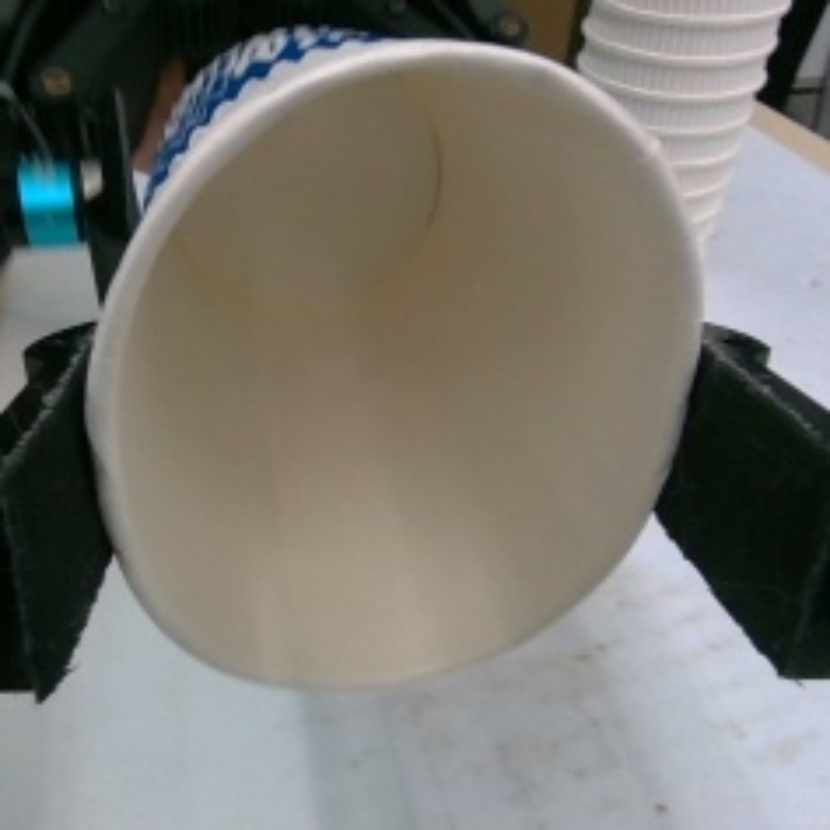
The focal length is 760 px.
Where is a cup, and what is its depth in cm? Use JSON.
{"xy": [393, 348], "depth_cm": 16.4}
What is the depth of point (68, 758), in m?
0.219
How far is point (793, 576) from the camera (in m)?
0.083
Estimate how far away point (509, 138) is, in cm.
10.9
